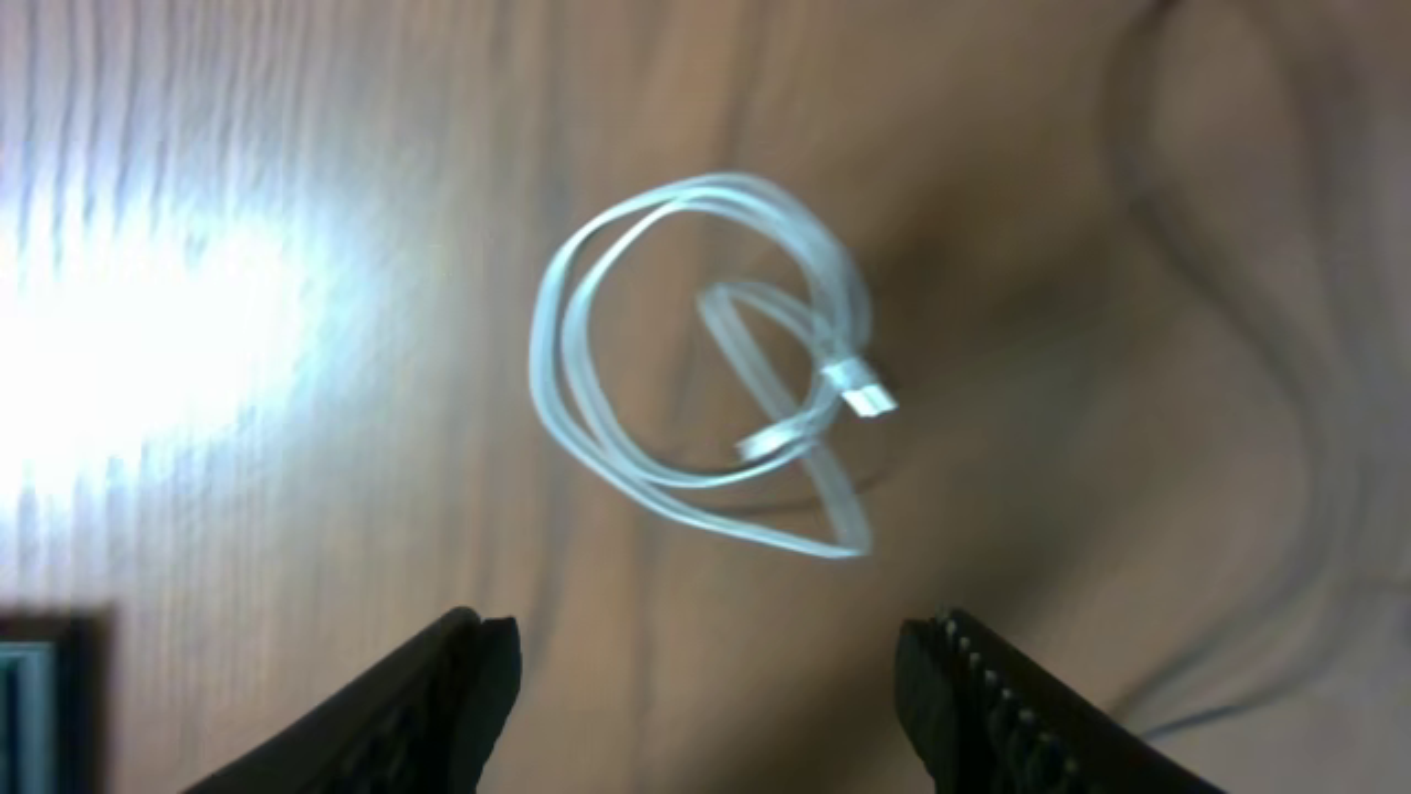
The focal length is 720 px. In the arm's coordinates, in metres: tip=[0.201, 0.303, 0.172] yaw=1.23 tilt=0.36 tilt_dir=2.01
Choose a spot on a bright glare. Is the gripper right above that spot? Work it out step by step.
Bright glare: at (148, 340)
Spot straight below the gripper: (579, 389)
Error right in the image: about -0.140 m
Error up in the image: about 0.021 m
Image right, in the arm's axes = (cos(yaw), sin(yaw)) = (cos(1.23), sin(1.23)) = (0.334, 0.942)
Image up, in the arm's axes = (-sin(yaw), cos(yaw)) = (-0.942, 0.334)
Move = error right * image right + error up * image up = -0.140 * (0.334, 0.942) + 0.021 * (-0.942, 0.334) = (-0.067, -0.125) m
New position = tip + move = (0.201, 0.303) + (-0.067, -0.125) = (0.134, 0.178) m
Length of the move = sqrt((-0.067)^2 + (-0.125)^2) = 0.142 m
Lined up (within 0.02 m)? 0.142 >= 0.02, so no
